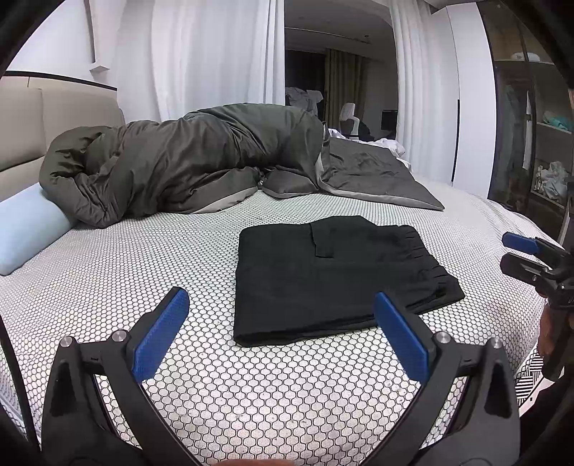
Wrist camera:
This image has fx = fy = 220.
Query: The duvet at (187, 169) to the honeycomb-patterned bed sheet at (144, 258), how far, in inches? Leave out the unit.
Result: 13.3
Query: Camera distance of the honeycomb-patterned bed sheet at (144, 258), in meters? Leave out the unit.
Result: 0.367
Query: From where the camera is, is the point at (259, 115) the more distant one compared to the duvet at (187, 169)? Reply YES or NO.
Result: YES
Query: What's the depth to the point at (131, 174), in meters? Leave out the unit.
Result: 0.515
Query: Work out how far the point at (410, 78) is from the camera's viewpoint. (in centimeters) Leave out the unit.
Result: 191.7
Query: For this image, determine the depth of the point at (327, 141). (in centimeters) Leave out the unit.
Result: 85.2
